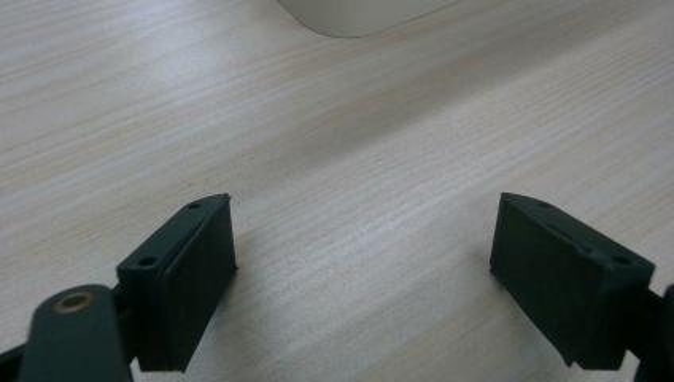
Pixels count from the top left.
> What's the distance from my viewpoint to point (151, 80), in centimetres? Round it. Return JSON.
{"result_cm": 14}
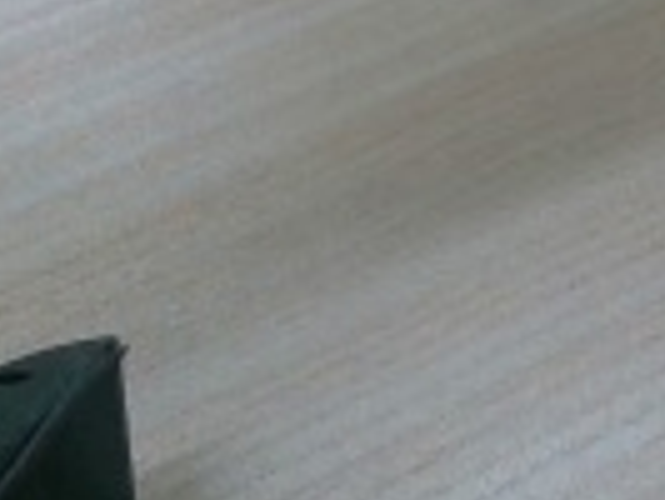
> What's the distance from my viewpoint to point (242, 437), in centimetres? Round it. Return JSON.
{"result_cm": 12}
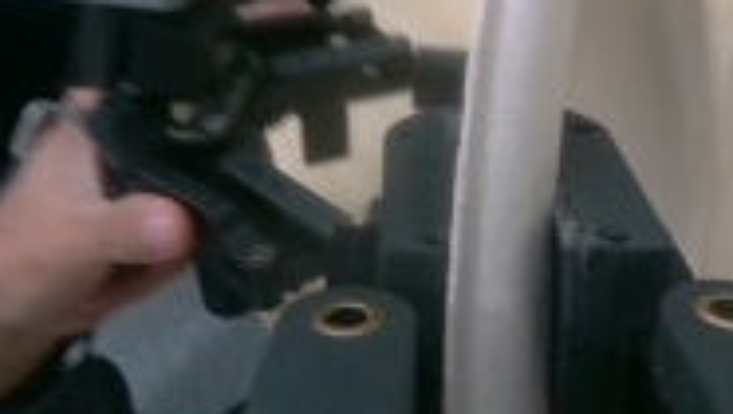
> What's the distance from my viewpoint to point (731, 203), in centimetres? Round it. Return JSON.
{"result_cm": 25}
